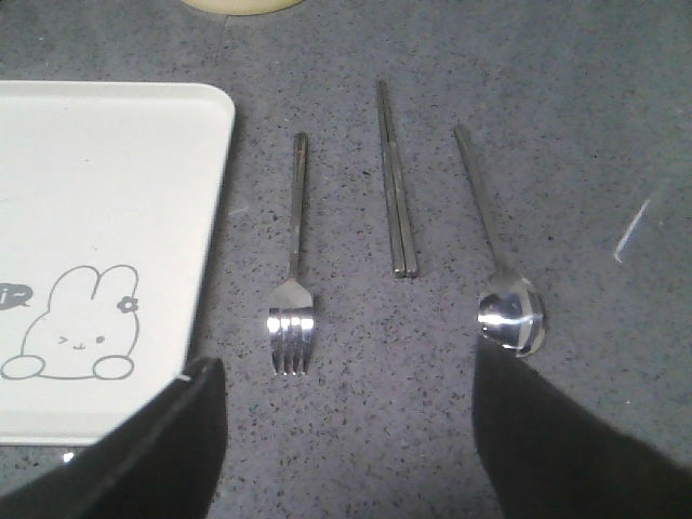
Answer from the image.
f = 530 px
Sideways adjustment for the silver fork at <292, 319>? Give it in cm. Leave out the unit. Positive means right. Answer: -3.2
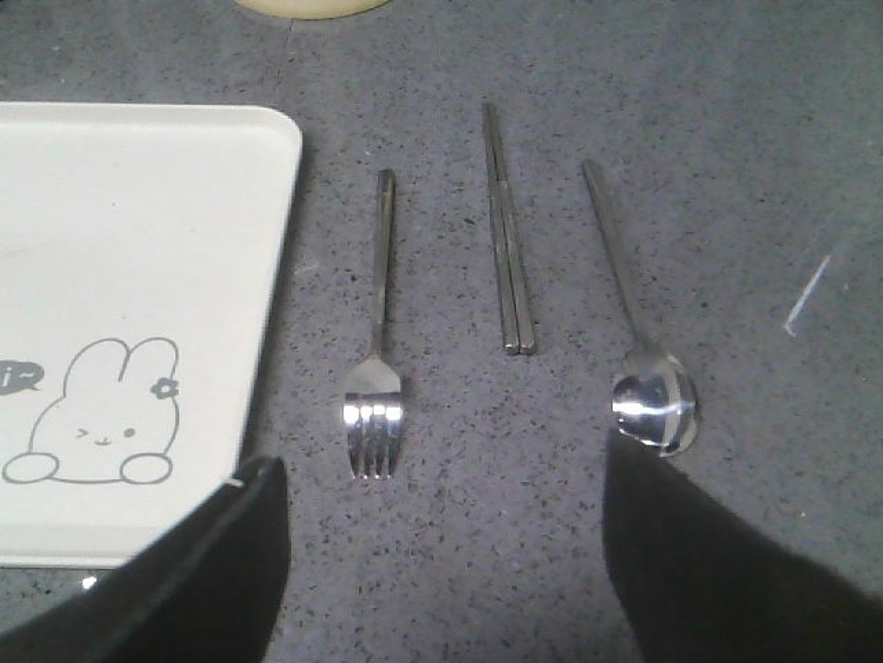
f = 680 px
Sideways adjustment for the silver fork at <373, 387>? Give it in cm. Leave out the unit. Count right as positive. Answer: -3.3
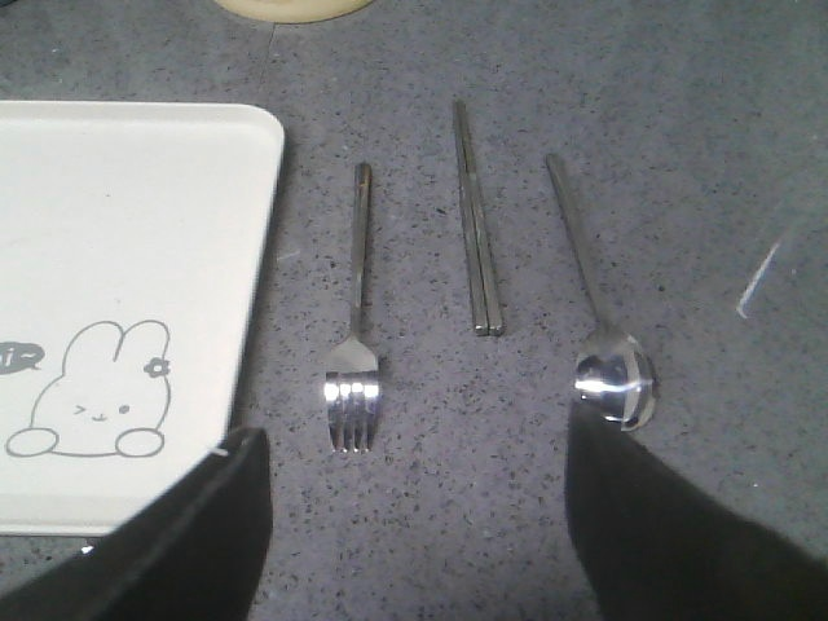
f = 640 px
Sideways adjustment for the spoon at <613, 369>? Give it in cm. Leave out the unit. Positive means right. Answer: +9.2
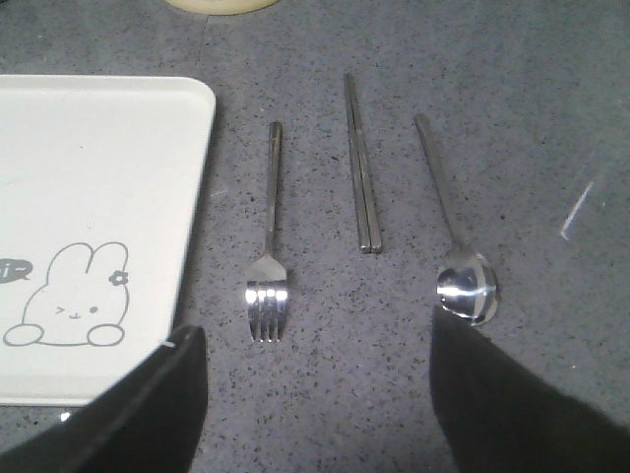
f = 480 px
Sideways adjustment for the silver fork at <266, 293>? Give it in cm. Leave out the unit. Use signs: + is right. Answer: -3.2
